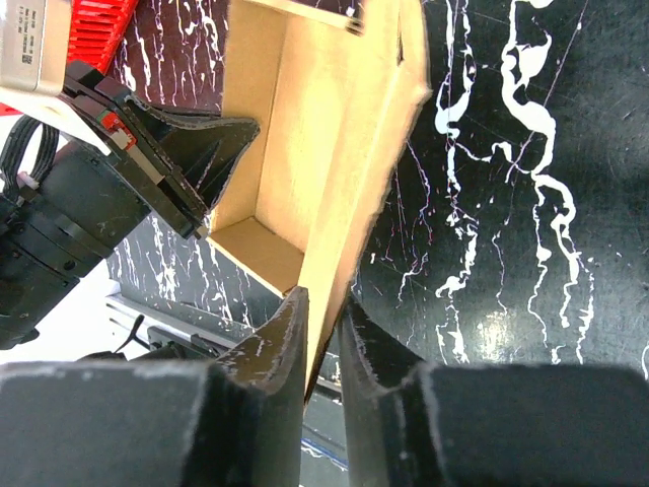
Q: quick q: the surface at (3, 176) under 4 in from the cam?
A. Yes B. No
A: B
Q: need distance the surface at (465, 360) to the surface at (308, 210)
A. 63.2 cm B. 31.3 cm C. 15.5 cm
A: C
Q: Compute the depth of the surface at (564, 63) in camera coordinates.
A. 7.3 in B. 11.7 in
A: A
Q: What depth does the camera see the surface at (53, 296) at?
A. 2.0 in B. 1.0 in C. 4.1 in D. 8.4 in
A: D
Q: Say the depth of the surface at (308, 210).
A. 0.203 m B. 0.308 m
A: B
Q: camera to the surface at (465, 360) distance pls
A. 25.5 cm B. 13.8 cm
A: A
